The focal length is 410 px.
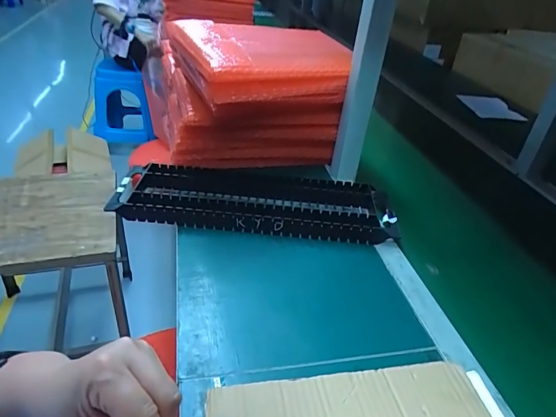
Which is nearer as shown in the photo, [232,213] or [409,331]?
[409,331]

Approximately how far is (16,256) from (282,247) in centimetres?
68.8

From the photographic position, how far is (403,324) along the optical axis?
514 millimetres

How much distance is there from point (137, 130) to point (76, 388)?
2427 millimetres

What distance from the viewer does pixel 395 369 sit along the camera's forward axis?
45.1 centimetres

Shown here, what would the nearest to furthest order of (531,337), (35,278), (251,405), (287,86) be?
(251,405) → (287,86) → (531,337) → (35,278)

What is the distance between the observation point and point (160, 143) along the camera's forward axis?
2.06 m

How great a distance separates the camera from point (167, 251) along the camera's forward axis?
1.44 metres

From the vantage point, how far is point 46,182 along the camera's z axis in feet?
3.98

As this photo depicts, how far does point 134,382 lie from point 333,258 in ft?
1.27

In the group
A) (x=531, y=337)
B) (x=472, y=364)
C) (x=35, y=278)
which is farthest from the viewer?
(x=35, y=278)

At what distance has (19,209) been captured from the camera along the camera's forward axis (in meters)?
1.10

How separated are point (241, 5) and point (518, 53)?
3.492 ft

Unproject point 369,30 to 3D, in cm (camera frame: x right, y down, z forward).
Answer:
(14.9, -29.1, 66.5)

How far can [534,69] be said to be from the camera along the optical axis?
4.938 feet

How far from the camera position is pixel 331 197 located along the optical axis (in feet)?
2.37

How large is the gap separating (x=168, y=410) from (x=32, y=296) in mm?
1444

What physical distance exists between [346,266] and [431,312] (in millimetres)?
129

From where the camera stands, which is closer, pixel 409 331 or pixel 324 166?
pixel 409 331

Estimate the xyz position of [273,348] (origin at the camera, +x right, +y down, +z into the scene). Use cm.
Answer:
(-0.5, 16.0, 46.3)

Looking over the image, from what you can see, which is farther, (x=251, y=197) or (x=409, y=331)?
(x=251, y=197)

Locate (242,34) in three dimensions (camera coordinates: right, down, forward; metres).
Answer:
(-0.073, -0.358, 0.835)

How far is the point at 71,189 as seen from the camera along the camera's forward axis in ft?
3.95
